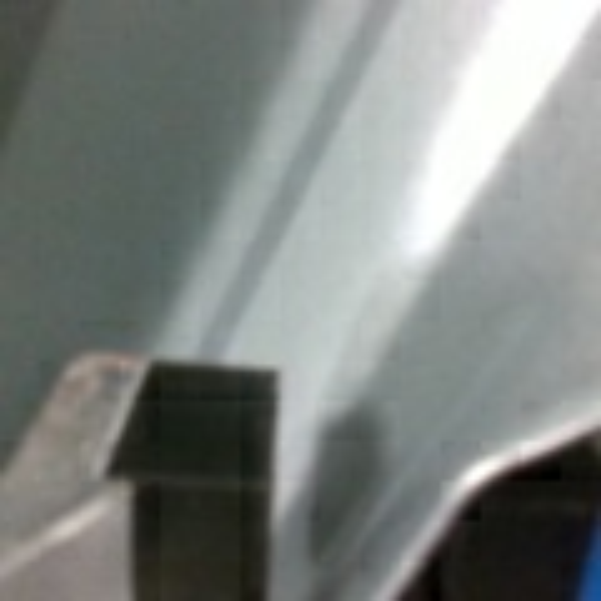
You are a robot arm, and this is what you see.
1. camera to pixel (67, 57) distance pls
[cm] Digits only.
14.8
2. is pixel (177, 102) closer than 8cm to the camera
Yes or no?
No
3. I'd like the distance from the camera to pixel (27, 92). [cm] Digits only.
15.0
4. Looking at this photo, what's the depth of pixel (172, 172)? [cm] Digits only.
14.9
5. the depth at pixel (132, 292)? [cm] Digits only.
15.3
6. Camera distance of pixel (52, 57)? [cm] Digits only.
14.8
7. Along the viewing direction, how far away is pixel (132, 297)? [cm] Digits only.
15.4
